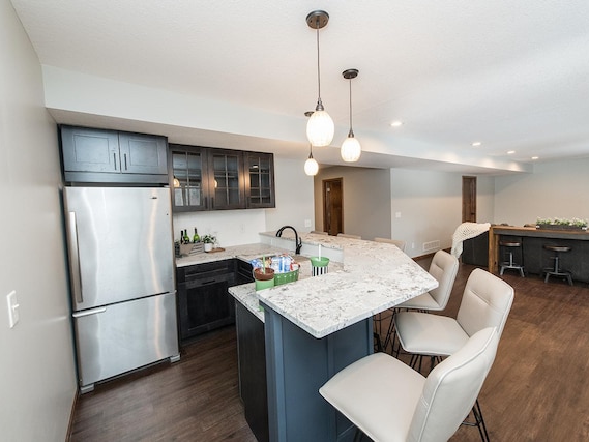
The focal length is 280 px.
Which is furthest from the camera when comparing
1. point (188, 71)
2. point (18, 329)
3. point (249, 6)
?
point (188, 71)

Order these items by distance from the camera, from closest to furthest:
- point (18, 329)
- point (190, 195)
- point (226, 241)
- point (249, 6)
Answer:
point (18, 329), point (249, 6), point (190, 195), point (226, 241)

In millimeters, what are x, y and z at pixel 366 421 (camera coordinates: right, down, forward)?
(277, 768, 1054)

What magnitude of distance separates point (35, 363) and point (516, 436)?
8.95 ft

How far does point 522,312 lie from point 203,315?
3.95 meters

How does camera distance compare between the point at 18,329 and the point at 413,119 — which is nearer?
the point at 18,329

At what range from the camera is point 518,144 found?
4.91m

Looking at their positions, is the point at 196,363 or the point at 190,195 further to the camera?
the point at 190,195

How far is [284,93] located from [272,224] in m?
2.36

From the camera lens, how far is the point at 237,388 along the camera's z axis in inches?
88.9

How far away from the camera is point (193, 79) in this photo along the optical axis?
2123 mm

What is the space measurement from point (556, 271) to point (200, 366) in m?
5.75

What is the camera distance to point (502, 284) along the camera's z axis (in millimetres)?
1534

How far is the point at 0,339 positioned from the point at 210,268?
2144mm

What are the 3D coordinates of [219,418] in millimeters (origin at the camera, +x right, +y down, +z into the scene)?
(-526, 1392, 1943)

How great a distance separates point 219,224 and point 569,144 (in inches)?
249

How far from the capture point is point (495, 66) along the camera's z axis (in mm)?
2051

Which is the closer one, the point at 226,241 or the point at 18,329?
the point at 18,329

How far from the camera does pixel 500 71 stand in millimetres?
2138

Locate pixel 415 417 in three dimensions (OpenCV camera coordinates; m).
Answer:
(0.40, 0.65, 0.91)

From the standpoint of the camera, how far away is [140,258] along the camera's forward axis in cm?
247

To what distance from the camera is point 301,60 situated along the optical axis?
6.13 ft

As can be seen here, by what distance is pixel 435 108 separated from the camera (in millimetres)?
2906
